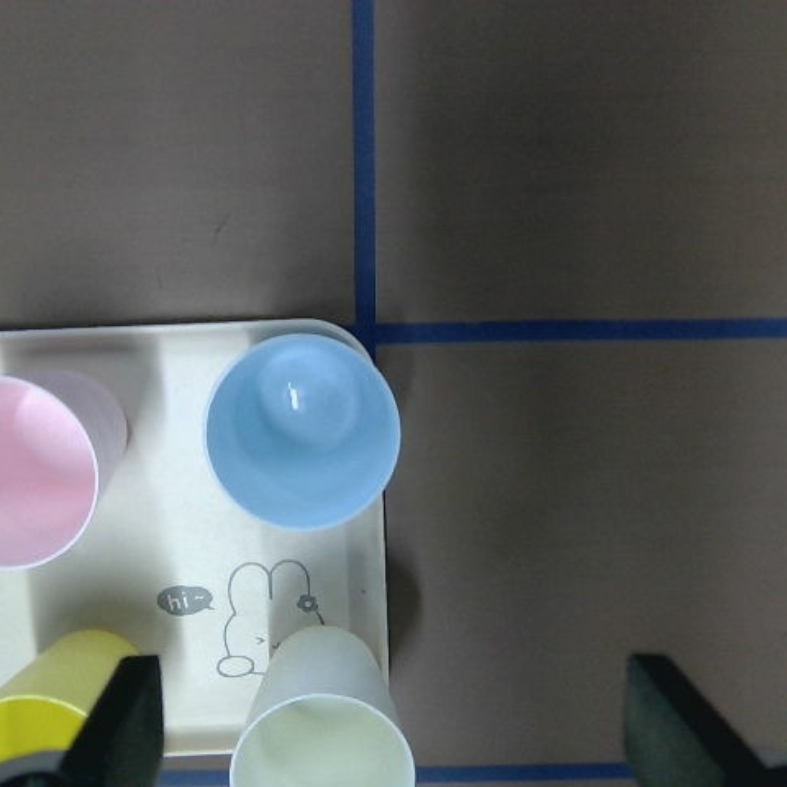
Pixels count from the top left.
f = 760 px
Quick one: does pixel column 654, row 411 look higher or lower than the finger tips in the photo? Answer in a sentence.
Pixel column 654, row 411 is higher in the photo.
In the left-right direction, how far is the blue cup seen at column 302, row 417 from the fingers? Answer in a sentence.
For the fingers to line up with the blue cup seen at column 302, row 417, the hand should shift 0.034 m left.
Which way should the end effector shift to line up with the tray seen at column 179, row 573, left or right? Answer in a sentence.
Relative to the end effector, the tray falls on the left.
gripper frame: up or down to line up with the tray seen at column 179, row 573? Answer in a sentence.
For pointing at the tray seen at column 179, row 573, the required vertical shift in the tool frame is down.
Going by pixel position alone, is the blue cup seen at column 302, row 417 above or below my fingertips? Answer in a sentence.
In the photo, the blue cup seen at column 302, row 417 is above the fingertips.
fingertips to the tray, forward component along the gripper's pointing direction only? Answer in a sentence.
The axial distance from the jaws to the tray is 0.224 m.
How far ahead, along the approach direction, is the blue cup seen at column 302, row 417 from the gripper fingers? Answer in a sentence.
Only counting the approach direction, the blue cup seen at column 302, row 417 is forward of the fingertip plane by 0.219 m.
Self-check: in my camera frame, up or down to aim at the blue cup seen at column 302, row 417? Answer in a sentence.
In my own camera frame, to point at the blue cup seen at column 302, row 417 I have to go up.
